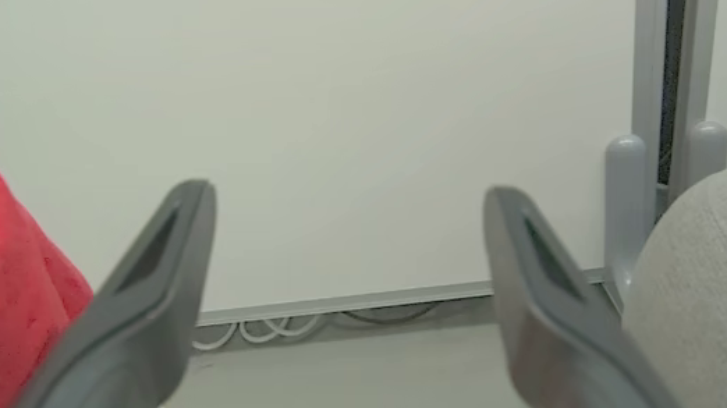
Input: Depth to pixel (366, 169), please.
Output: 70.5 centimeters.
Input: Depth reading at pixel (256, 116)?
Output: 67.4 centimeters.
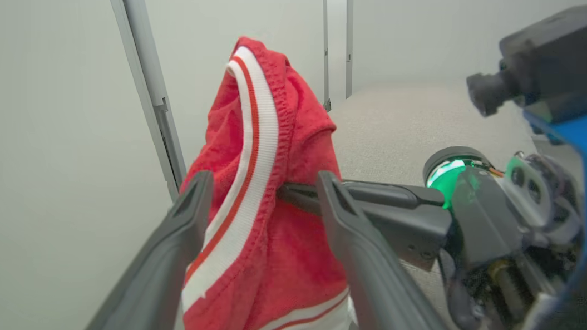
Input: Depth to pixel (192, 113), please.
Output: 71.2 centimeters.
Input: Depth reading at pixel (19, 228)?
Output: 39.8 centimeters.
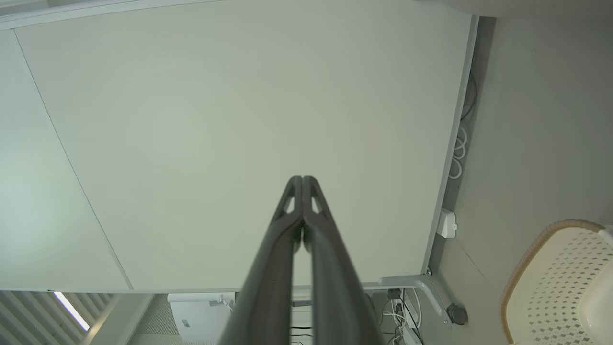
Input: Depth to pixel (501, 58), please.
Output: 56.5 centimeters.
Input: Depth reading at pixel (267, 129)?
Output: 65.8 centimeters.
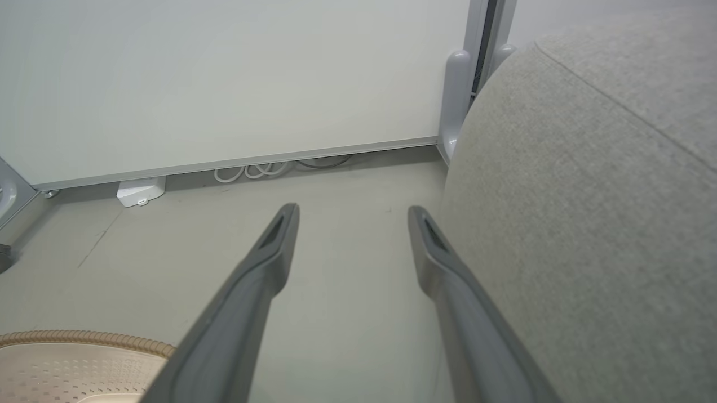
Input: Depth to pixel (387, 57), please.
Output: 45.1 centimeters.
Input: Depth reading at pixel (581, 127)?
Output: 14.0 centimeters.
